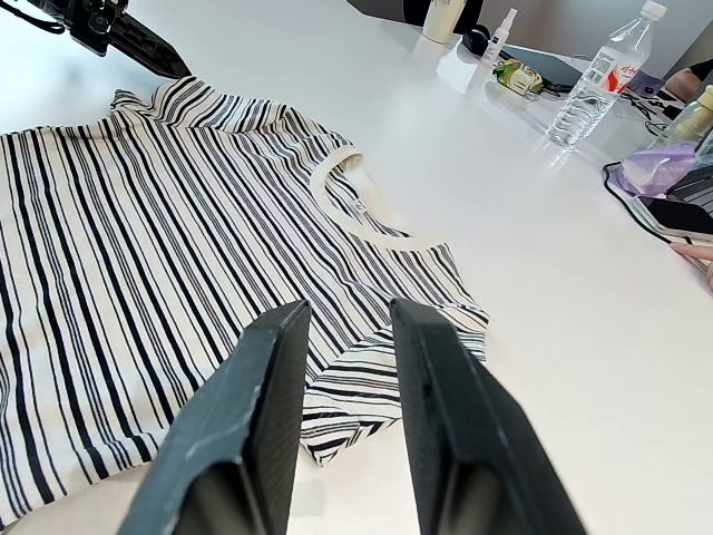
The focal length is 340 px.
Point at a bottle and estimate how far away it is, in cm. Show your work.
Location: (584, 95)
Edges: (590, 62), (623, 86)
Size in pixels = sqrt((623 - 590)^2 + (86 - 62)^2) = 41 px
Real size ≈ 6.3 cm
Distance = focal length * real size / size in pixels = 340 * 6.3 / 41 = 52.2 cm
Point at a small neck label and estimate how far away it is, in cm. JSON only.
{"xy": [359, 203], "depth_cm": 33.4}
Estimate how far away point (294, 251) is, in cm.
27.6
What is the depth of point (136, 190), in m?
0.269
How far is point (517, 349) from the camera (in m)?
0.279
